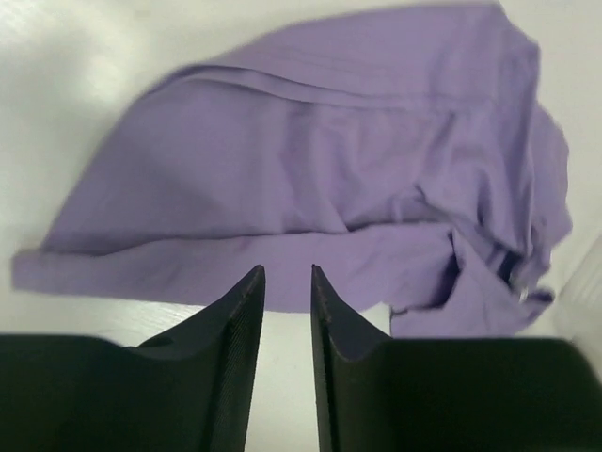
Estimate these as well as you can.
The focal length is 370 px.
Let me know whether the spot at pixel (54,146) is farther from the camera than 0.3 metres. no
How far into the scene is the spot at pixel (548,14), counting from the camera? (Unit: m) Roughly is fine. approx. 0.36 metres
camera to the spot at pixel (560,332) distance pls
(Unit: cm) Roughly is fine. approx. 71 centimetres
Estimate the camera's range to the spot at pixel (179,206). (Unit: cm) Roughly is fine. approx. 23 centimetres
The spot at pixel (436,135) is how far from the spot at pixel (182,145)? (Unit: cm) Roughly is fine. approx. 22 centimetres
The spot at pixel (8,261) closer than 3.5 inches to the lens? no
